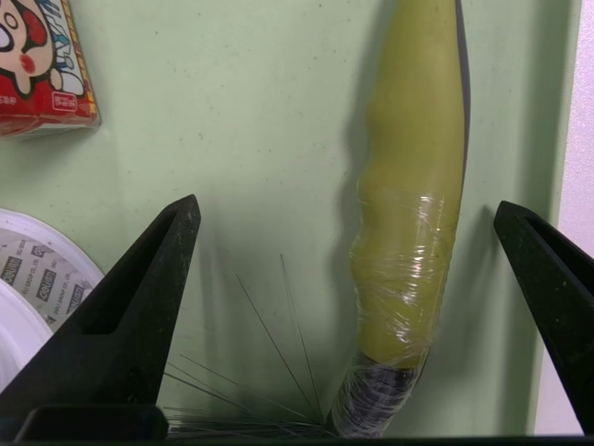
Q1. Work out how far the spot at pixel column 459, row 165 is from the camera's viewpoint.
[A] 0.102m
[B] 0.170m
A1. [A] 0.102m

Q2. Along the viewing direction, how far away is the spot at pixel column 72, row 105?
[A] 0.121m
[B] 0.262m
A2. [A] 0.121m

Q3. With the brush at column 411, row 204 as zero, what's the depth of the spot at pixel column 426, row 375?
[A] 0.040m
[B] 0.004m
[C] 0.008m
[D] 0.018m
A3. [A] 0.040m

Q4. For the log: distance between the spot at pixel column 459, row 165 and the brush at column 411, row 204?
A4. 0.016m.

